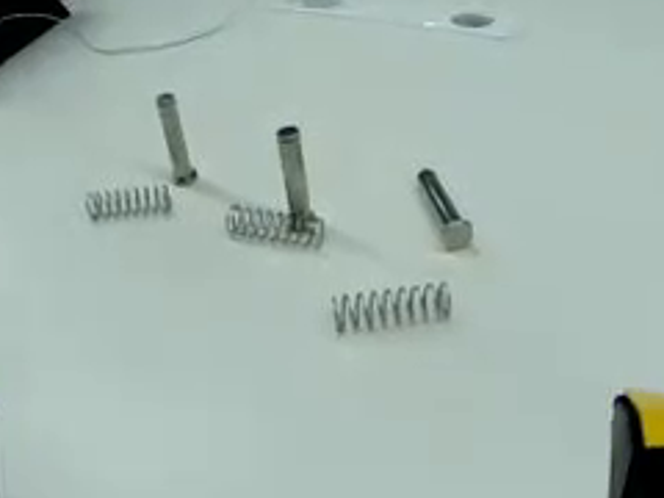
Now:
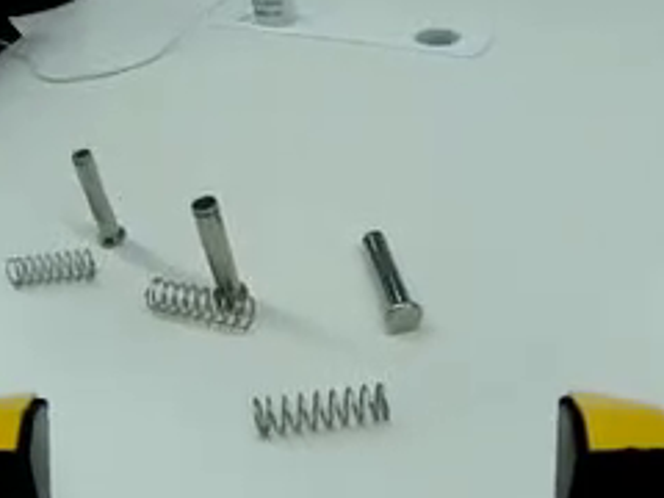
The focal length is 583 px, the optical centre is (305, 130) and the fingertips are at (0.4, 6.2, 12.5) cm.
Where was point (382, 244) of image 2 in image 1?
[434, 180]
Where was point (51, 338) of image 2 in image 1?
[129, 266]
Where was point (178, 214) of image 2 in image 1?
[254, 150]
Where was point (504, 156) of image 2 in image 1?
[539, 119]
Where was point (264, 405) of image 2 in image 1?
[341, 302]
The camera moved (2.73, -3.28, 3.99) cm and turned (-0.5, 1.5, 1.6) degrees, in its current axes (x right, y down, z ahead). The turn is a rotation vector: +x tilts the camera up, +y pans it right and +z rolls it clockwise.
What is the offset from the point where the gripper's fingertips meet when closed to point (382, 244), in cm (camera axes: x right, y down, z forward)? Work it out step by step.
Match in image 1: (434, 180)
Lens distortion: small
Corrected for the turn = (434, 180) rotated by (0.5, -1.5, -1.6) degrees = (419, 171)
Shift in y = 171 - 244 = -73 px
Pixels from centre = 171 - 130 = 41 px
Depth = (focal length * move down - pixels from centre * move ahead) / shift = (583 * (-3.28) - 41 * 3.99) / (-73) = (-1912.24 - 163.59) / (-73) = -2075.83 / (-73) = 28.4 cm
Right of the camera ≈ 3.8 cm
Down from the camera ≈ 5.7 cm
From the fingertips = (right, down, depth) - fingertips = (3.8, 5.7, 28.4) - (0.4, 6.2, 12.5) = (3.4, -0.5, 15.9) cm
Between the fingers? no
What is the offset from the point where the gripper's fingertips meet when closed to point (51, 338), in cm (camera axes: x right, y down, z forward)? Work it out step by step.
Match in image 1: (129, 266)
Lens distortion: too large to triangulate
Estimated depth ≈ 25.6 cm
Right of the camera ≈ -12.6 cm
Down from the camera ≈ 10.3 cm
From the fingertips = (right, down, depth) - fingertips = (-12.6, 10.3, 25.6) - (0.4, 6.2, 12.5) = (-13.0, 4.1, 13.1) cm
Between the fingers? no
